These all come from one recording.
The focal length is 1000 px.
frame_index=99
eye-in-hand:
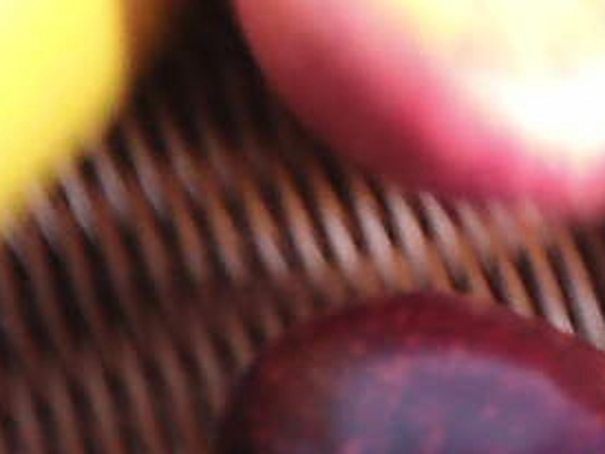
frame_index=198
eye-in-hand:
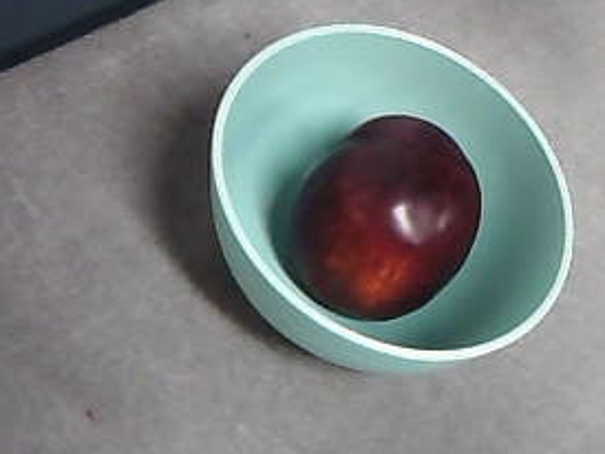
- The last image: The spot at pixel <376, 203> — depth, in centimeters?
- Somewhere near 31.0 cm.
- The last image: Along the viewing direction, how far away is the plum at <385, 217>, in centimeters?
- I'd say 30.9 cm.
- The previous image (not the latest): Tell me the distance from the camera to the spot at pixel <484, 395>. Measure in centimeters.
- About 9.8 cm from the camera.
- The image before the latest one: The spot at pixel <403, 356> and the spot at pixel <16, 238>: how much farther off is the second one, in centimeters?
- My estimate is 5.9 cm.
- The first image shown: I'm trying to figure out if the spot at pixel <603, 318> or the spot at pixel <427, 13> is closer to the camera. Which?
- The spot at pixel <427, 13>, I think.
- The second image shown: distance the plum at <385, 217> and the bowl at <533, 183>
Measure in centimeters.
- Close to 6.4 cm.
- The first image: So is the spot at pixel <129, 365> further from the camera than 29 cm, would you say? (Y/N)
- N
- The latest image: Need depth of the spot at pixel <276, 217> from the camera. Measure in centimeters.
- The depth is 35.1 cm.
